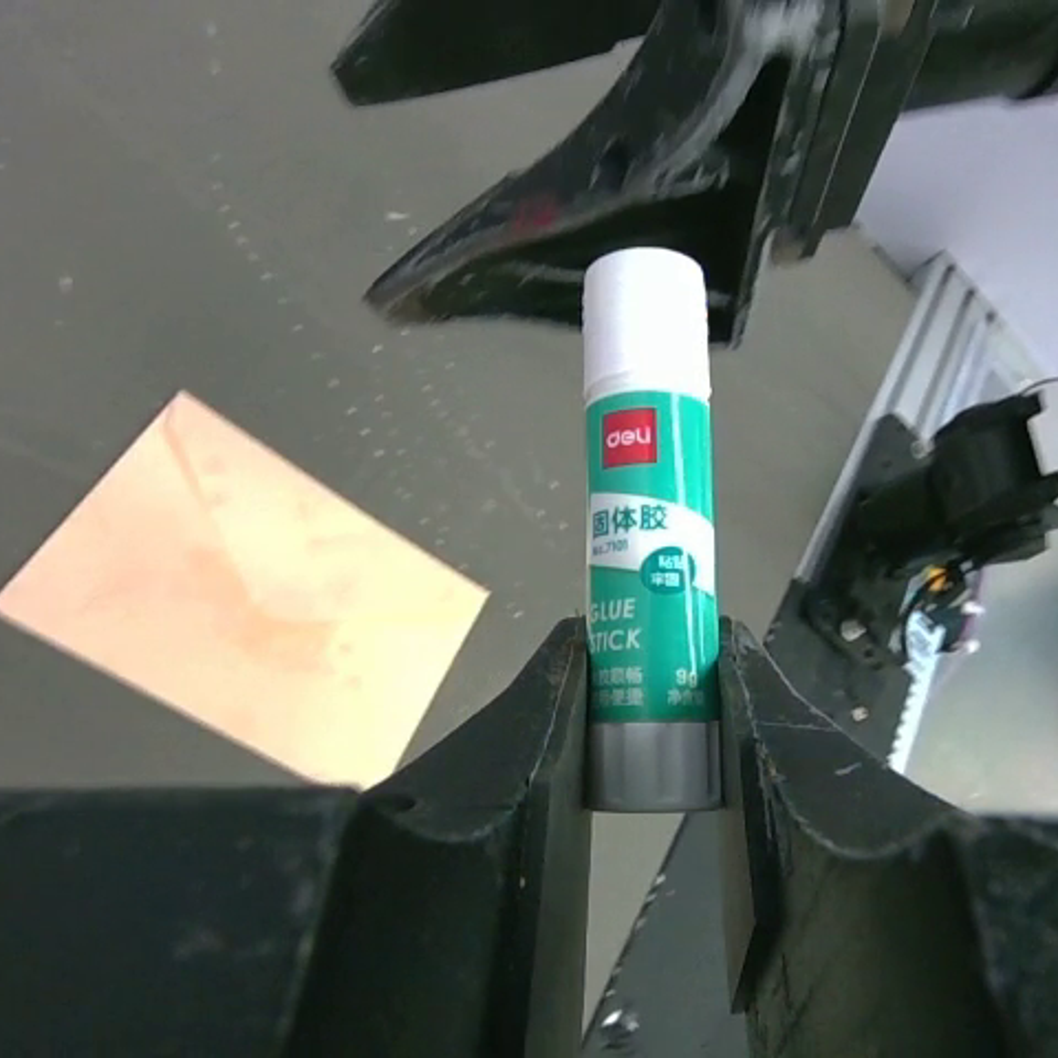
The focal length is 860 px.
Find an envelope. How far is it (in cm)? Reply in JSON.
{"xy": [210, 574], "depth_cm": 35.1}
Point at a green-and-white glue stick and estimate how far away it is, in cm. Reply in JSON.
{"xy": [651, 616], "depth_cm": 12.0}
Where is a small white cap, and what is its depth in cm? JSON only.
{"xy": [646, 296], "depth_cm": 13.1}
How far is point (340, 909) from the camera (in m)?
0.036
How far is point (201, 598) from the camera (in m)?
0.347
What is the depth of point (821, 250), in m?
0.670
